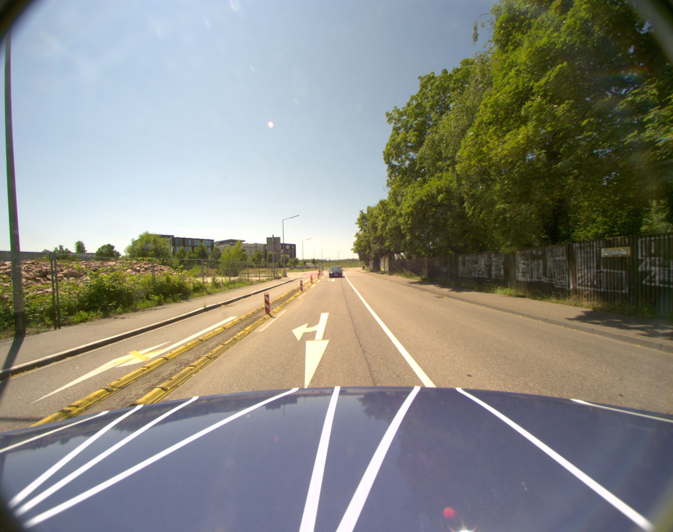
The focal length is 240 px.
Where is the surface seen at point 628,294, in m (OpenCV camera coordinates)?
(7.81, 0.69, 6.34)

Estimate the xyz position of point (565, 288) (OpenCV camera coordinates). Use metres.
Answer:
(7.71, 0.67, 8.02)

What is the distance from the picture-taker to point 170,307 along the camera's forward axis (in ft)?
32.6

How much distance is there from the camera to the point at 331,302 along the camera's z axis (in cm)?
1087

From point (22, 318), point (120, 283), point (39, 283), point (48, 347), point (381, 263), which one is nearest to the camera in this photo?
point (48, 347)

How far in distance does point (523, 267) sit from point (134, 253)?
58157 mm

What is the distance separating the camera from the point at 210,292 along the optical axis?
13.7 metres

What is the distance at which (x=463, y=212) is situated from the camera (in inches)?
487

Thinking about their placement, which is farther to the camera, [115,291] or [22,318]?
[115,291]

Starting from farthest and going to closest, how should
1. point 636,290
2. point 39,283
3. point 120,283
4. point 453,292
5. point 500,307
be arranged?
1. point 39,283
2. point 453,292
3. point 120,283
4. point 500,307
5. point 636,290

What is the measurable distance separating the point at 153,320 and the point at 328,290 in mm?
9647

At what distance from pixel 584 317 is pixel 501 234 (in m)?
3.87

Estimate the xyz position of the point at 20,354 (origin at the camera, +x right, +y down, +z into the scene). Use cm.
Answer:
(-647, 174, 482)

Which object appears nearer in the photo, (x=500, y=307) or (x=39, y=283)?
(x=500, y=307)

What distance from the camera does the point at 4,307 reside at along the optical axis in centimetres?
586

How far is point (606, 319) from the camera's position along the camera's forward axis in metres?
6.21

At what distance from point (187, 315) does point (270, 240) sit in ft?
64.6

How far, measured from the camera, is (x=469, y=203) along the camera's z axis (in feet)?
37.4

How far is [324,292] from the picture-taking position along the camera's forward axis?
50.3 feet

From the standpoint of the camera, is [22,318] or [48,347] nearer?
[48,347]

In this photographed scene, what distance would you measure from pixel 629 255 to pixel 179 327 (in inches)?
506

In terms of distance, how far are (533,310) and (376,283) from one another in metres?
13.6

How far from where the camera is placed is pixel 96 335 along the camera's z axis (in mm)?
6137
